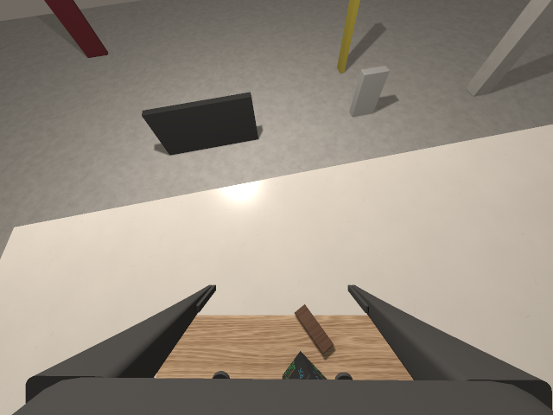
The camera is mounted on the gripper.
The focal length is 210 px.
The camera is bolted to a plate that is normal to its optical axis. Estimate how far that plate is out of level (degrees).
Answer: 29 deg
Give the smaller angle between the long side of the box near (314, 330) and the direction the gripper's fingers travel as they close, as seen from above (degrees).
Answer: 54 deg
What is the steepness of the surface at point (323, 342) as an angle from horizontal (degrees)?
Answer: 1 deg
